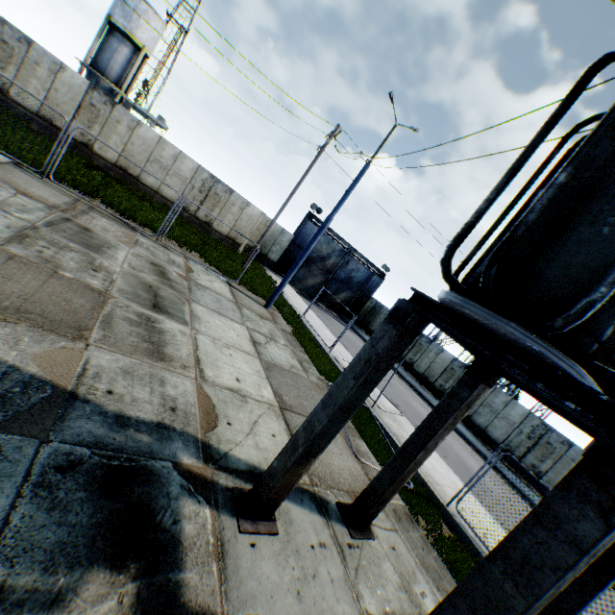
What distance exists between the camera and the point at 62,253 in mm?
6922

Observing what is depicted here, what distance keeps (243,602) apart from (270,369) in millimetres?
5638

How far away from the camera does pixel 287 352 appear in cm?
1088

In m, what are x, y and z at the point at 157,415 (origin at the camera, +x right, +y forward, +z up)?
(-2.24, 4.58, -1.61)

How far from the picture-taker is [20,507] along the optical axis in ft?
8.84

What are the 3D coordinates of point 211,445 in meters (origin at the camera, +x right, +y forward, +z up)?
(-1.48, 4.76, -2.13)

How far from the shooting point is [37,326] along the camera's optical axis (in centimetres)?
461

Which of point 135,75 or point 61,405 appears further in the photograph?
point 135,75

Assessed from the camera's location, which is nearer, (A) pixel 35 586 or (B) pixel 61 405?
(A) pixel 35 586

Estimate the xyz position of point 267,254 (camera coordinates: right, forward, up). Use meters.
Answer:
(-3.44, 26.50, 4.60)

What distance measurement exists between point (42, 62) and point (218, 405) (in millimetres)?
19827

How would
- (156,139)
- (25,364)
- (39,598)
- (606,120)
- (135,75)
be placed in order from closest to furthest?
(606,120), (39,598), (25,364), (156,139), (135,75)

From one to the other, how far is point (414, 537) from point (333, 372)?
6733mm

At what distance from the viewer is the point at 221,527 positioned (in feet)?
12.2

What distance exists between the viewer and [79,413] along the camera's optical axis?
12.5 feet

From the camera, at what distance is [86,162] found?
15312mm

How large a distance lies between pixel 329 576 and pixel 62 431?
3785 millimetres

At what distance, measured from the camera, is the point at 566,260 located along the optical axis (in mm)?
2336

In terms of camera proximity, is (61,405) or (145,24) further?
(145,24)

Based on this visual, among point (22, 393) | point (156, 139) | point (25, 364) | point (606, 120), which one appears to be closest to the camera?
point (606, 120)

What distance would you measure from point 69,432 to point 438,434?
502 centimetres

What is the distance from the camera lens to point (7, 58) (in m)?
14.4

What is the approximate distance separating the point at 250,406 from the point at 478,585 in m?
4.88
